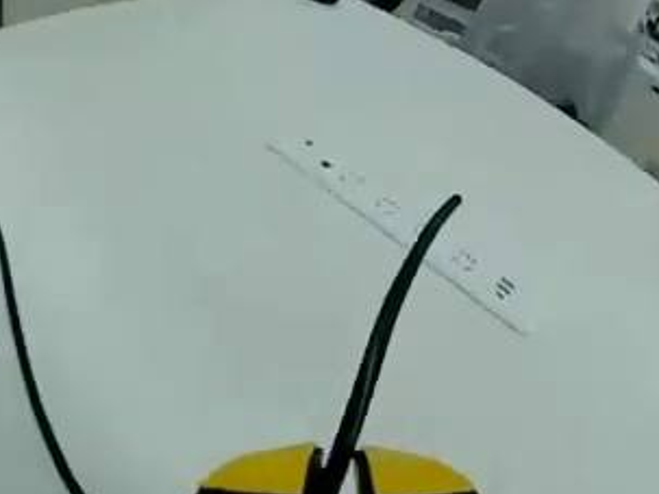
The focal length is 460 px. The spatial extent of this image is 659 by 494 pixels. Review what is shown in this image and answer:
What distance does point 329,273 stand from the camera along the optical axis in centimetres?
32.7

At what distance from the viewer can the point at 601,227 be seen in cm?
49.8

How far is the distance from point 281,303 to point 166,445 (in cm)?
12.0

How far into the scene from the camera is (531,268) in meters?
0.395

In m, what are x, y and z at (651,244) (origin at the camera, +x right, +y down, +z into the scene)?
(0.438, -0.003, 0.515)

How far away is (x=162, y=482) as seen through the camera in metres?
0.196

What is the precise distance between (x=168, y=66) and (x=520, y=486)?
535mm

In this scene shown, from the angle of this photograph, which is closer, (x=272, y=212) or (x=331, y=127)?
(x=272, y=212)

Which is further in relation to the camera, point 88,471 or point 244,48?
point 244,48

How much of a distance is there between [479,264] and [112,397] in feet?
0.986

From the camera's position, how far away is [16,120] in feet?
1.157

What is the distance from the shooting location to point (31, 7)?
1.441 meters

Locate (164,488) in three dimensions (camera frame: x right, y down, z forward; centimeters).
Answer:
(-8.3, 11.9, 19.3)

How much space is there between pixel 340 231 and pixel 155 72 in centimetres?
30.0

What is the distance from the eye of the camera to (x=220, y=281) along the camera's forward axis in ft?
0.969

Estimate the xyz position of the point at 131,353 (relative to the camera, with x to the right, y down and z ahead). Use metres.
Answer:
(-0.114, 0.061, 0.241)

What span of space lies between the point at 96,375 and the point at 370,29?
0.756m

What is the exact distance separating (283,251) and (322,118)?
0.211m

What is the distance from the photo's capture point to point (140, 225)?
1.015 feet

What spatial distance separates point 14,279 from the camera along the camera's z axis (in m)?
0.246

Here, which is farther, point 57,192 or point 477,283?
point 477,283

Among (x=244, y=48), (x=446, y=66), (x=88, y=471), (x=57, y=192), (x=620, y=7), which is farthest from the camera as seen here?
(x=620, y=7)

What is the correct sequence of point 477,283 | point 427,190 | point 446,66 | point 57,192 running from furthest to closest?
point 446,66 → point 427,190 → point 477,283 → point 57,192
